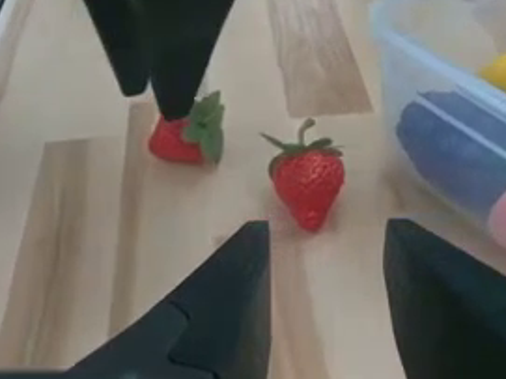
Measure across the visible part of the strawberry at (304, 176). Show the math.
Physical size ≈ 3.2 cm
Edge pixels: (276, 187), (342, 163)
Apparent size = √((342 - 276)² + (187 - 163)²) = 70 px
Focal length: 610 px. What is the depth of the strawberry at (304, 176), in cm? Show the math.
Depth = focal length × physical size / apparent size = 610 × 3.2 / 70 = 27.9 cm
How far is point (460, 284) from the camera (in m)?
0.077
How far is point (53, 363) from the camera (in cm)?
23.1
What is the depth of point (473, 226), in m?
0.274
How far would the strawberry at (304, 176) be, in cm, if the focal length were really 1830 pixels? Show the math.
Depth = focal length × physical size / apparent size = 1830 × 3.2 / 70 = 83.7 cm
